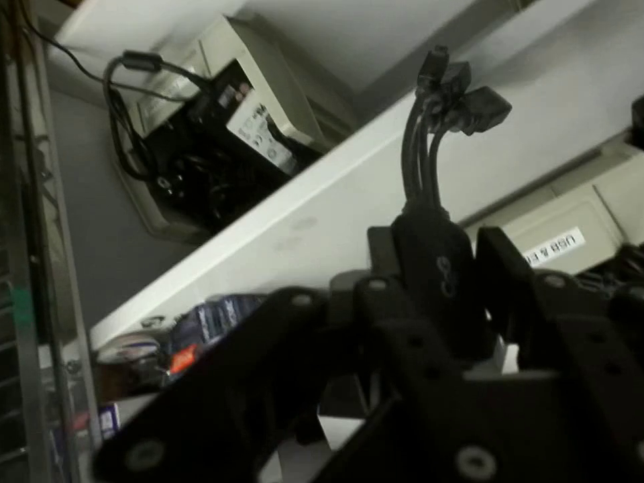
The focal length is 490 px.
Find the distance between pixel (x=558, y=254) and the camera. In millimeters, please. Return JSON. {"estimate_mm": 267}
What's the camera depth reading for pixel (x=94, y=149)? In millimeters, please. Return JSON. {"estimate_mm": 585}
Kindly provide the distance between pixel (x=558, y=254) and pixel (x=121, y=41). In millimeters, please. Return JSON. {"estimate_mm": 495}
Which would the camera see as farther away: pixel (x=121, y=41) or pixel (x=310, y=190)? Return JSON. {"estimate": "pixel (x=121, y=41)"}
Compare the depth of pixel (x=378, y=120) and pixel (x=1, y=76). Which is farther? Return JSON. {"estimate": "pixel (x=1, y=76)"}
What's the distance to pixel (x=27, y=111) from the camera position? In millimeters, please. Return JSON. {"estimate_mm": 501}
